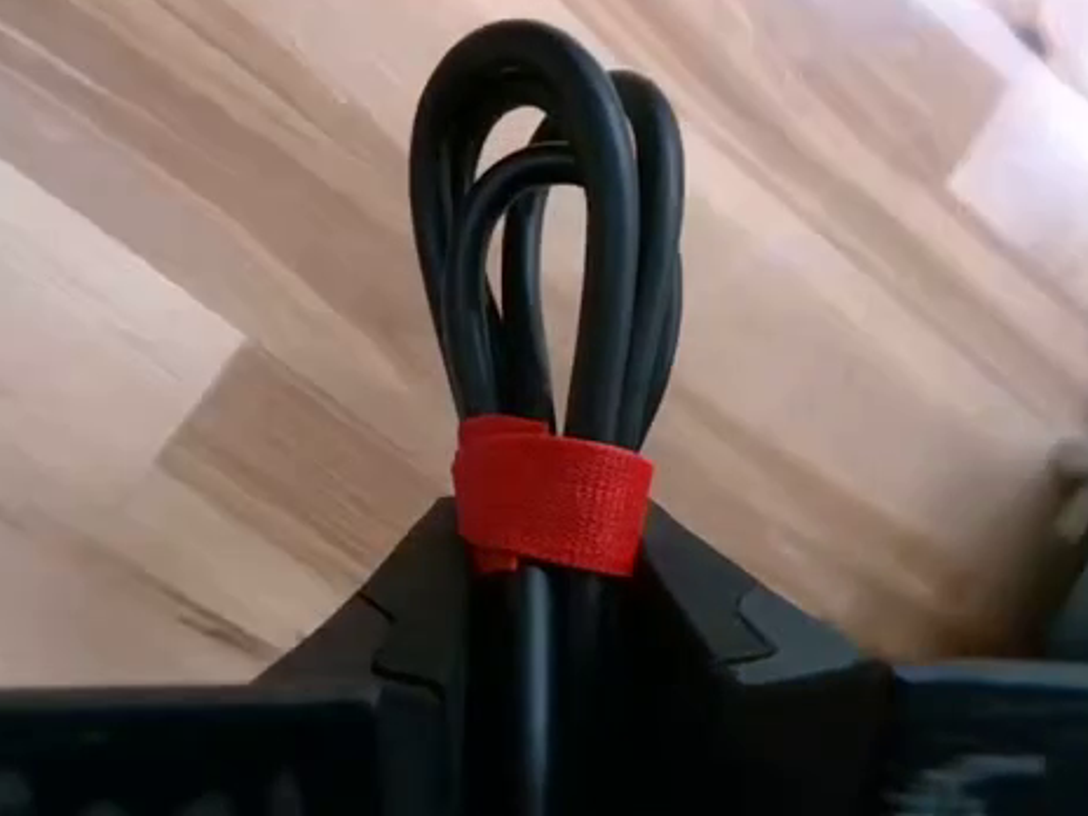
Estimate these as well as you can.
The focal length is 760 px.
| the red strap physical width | 1.3cm |
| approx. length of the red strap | 2.1cm |
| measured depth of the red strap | 7.9cm |
